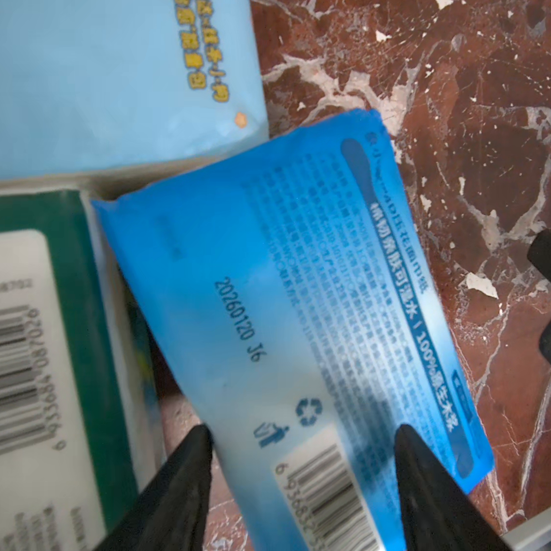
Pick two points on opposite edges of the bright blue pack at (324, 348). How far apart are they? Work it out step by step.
Real span ≈ 7.9 cm
Edge pixels: (189, 398), (440, 306)
Span in pixels = √((440 − 189)² + (398 − 306)²) = 267 px
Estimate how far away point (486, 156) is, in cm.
20.1
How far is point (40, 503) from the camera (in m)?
0.080
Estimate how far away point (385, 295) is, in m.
0.096
